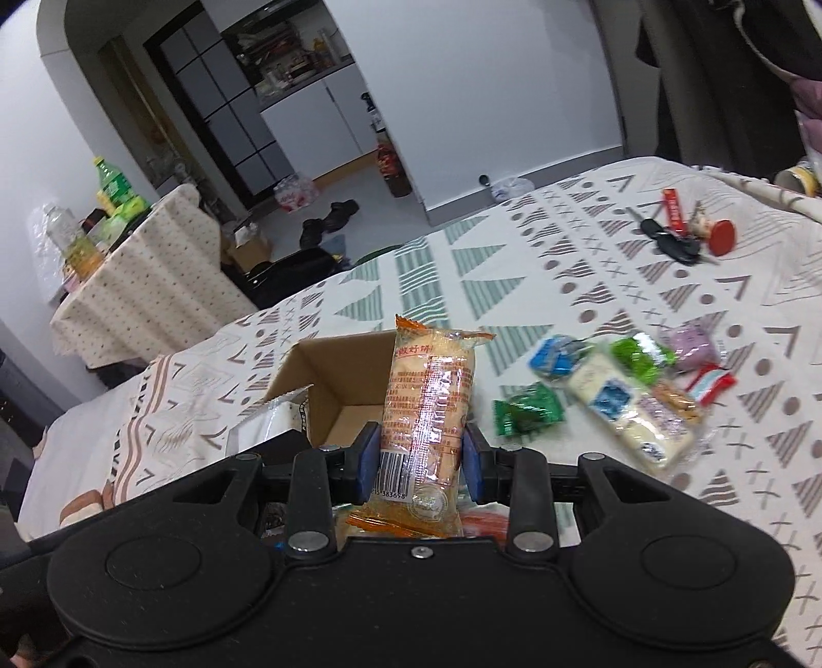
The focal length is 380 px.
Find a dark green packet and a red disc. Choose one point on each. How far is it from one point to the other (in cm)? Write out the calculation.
Dark green packet: pixel (532, 409), depth ≈ 28.4 cm
Red disc: pixel (723, 235), depth ≈ 31.1 cm
Gap in the image plane ≈ 29.6 cm
Depth gap = 31.1 − 28.4 = 2.7 cm
Distance = √(gap in the image plane² + depth gap²) = √(29.6² + 2.7²) = 29.7 cm
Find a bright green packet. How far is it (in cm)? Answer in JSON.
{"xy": [637, 353], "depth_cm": 27.9}
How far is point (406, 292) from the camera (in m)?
0.517
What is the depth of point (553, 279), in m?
0.407
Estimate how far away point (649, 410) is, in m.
0.240
